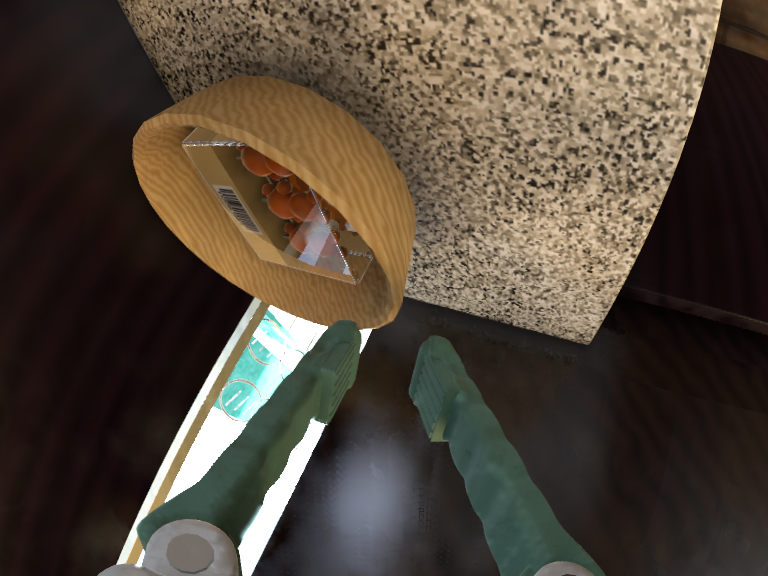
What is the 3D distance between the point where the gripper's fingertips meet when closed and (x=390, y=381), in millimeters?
152

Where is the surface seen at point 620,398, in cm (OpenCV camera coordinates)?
(19.4, 9.0, 26.3)

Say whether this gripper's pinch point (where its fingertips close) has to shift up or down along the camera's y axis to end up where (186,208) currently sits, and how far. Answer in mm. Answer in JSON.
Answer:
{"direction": "up", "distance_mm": 89}

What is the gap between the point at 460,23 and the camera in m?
0.124

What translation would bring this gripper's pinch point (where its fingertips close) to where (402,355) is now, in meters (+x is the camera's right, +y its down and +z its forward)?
(0.015, 0.025, 0.156)

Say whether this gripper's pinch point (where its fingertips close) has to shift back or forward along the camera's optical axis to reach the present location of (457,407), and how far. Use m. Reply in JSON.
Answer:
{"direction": "back", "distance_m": 0.040}

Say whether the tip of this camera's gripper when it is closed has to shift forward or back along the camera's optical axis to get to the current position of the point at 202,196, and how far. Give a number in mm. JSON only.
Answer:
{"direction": "forward", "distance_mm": 74}

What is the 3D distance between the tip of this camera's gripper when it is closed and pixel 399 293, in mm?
32

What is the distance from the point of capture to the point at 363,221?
0.145 meters

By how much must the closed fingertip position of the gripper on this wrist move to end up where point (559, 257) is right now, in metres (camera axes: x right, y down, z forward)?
(0.104, -0.052, 0.040)

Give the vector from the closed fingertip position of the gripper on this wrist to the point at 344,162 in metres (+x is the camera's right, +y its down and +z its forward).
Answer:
(-0.017, -0.083, -0.029)

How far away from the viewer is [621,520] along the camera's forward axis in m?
0.212

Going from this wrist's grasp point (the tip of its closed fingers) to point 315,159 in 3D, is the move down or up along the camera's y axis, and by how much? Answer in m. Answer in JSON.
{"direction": "up", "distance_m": 0.081}

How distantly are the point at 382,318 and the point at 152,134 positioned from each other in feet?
0.515

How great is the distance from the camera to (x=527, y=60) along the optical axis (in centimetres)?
12.5

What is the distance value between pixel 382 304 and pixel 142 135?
0.518 ft

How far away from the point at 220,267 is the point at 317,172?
0.171m

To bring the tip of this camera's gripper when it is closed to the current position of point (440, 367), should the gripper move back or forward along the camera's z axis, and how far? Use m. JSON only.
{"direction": "back", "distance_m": 0.024}

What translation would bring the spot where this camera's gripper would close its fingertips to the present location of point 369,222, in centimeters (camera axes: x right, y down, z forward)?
(-0.7, -5.9, -2.6)

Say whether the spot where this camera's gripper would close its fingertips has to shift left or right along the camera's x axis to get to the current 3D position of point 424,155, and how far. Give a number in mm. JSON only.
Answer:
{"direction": "right", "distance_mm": 20}
